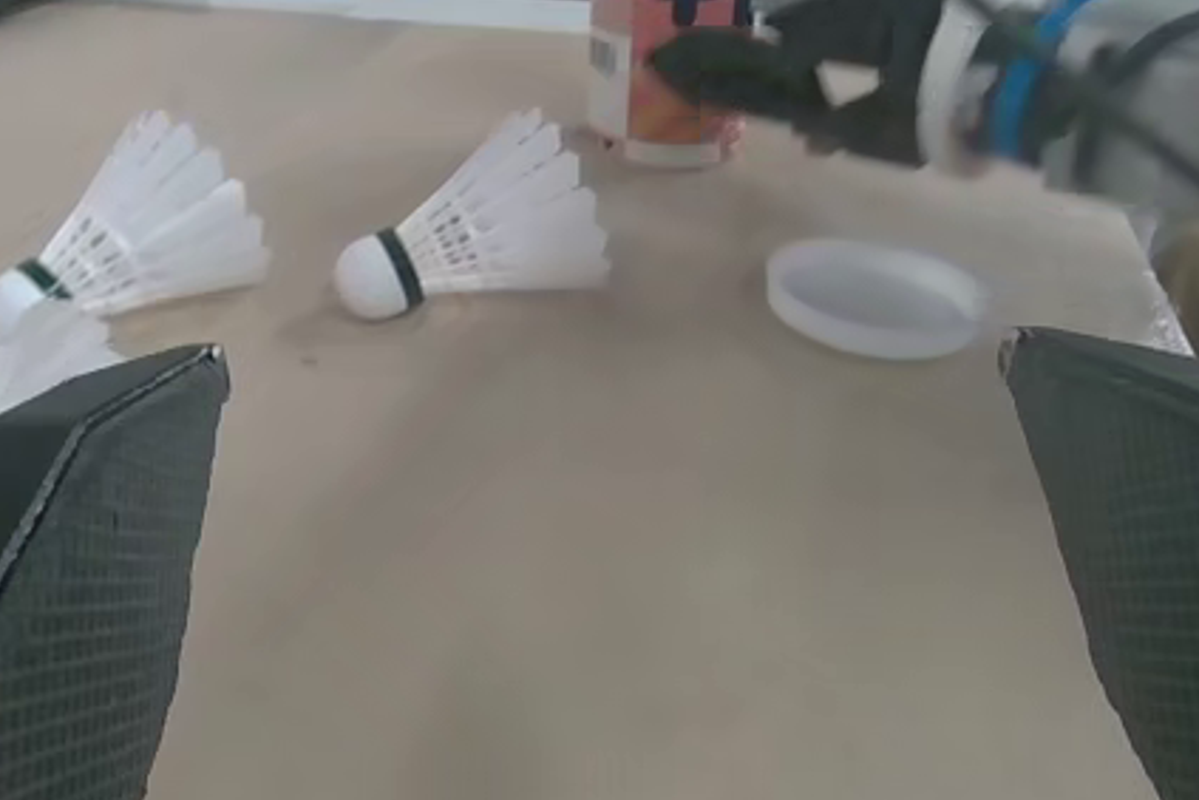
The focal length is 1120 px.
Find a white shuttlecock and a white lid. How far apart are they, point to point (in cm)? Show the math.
White shuttlecock: at (508, 228), depth: about 34.5 cm
White lid: at (888, 302), depth: about 36.4 cm
Gap across the image: about 12.5 cm
Depth gap = 36.4 - 34.5 = 1.9 cm
Distance = sqrt(gap across the image^2 + depth gap^2) = sqrt(12.5^2 + 1.9^2) = 12.6 cm
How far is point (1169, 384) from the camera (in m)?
0.077
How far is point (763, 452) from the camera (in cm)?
29.6
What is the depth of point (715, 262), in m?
0.406
